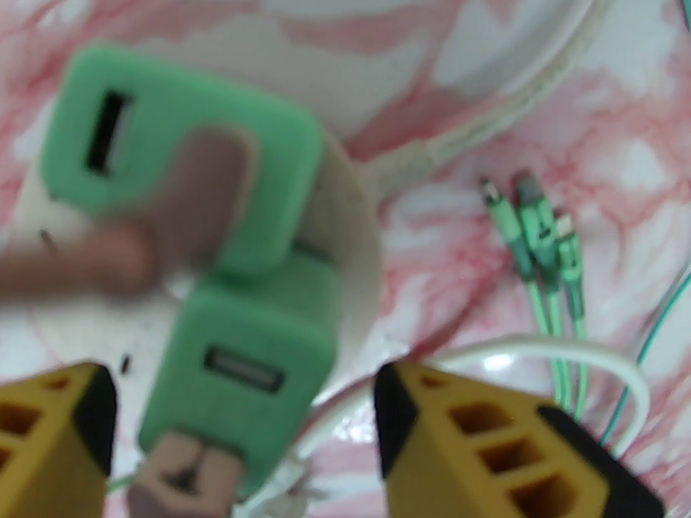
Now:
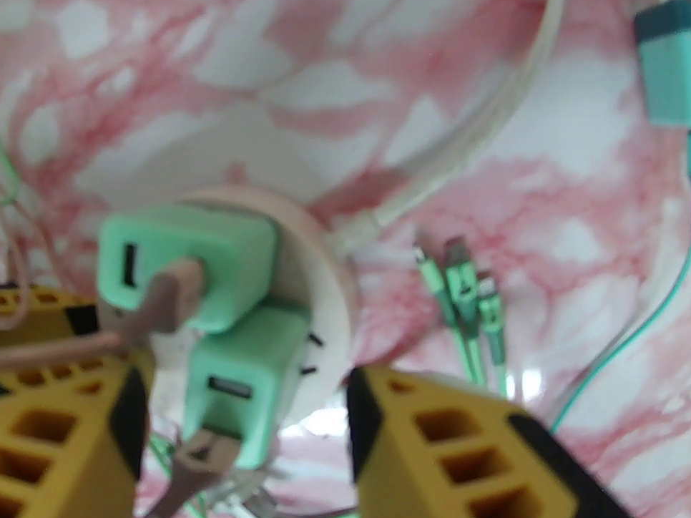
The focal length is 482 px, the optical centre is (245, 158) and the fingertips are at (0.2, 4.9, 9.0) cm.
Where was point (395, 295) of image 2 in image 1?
[459, 251]
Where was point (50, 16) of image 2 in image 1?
out of view
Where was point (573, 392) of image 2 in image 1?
[645, 338]
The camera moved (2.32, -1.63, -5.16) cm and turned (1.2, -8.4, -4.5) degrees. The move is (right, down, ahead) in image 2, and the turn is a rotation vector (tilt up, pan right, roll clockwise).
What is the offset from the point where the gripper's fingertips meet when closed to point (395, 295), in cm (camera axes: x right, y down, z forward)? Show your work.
Match in image 1: (459, 251)
Lens distortion: small
Corrected for the turn = (459, 251) rotated by (-1.2, 8.4, 4.5) degrees = (542, 290)
Disparity in x = 542 - 395 = 147 px
Pixels from centre = 542 - 245 = 297 px
Depth = (focal length * move right - pixels from centre * move ahead) / disparity = (482 * 2.32 - 297 * (-5.16)) / 147 = (1118.24 - (-1532.52)) / 147 = 2650.76 / 147 = 18.0 cm
Right of the camera ≈ 6.0 cm
Down from the camera ≈ 5.5 cm
Offset = (right, down, depth) - fingertips = (6.0, 5.5, 18.0) - (0.2, 4.9, 9.0) = (5.8, 0.6, 9.0) cm
Is that point where the fingertips would close? no
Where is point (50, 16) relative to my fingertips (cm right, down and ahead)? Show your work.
Match in image 1: out of view, so can't triangulate
Depth by eye ≈ 21.5 cm
Right of the camera ≈ -9.7 cm
Down from the camera ≈ -7.0 cm
Offset = (right, down, depth) - fingertips = (-9.7, -7.0, 21.5) - (0.2, 4.9, 9.0) = (-9.9, -11.9, 12.5) cm
Is that point where the fingertips would close? no
